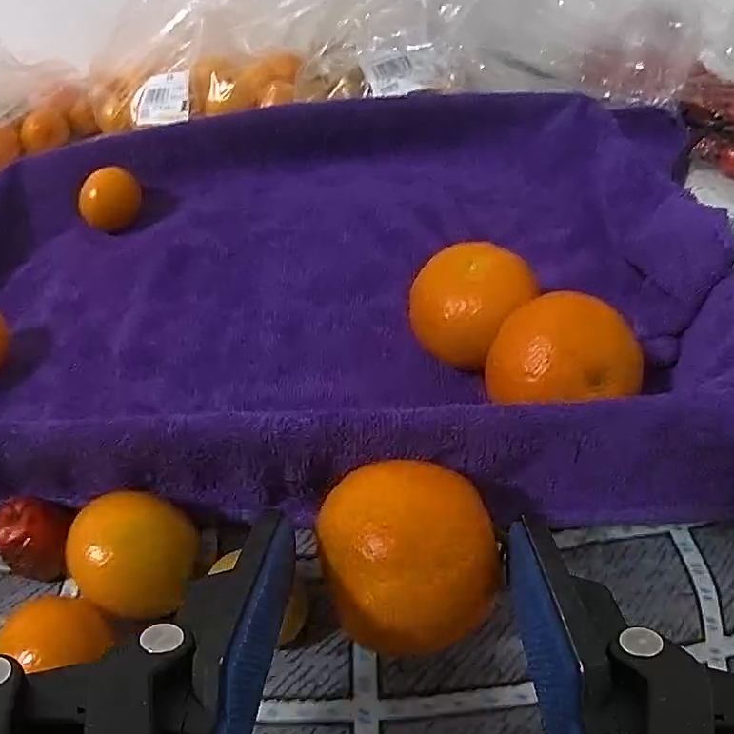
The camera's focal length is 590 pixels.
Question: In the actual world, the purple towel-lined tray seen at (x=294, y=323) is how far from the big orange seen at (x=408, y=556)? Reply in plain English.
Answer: The purple towel-lined tray seen at (x=294, y=323) and the big orange seen at (x=408, y=556) are 11.5 cm apart.

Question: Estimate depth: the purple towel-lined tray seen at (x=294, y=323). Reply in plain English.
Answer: The depth of the purple towel-lined tray seen at (x=294, y=323) is 20.0 cm.

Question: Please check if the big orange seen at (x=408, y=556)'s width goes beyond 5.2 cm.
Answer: No.

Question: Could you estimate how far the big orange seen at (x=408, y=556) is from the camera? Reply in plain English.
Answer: The distance from the camera to the big orange seen at (x=408, y=556) is 10.5 cm.

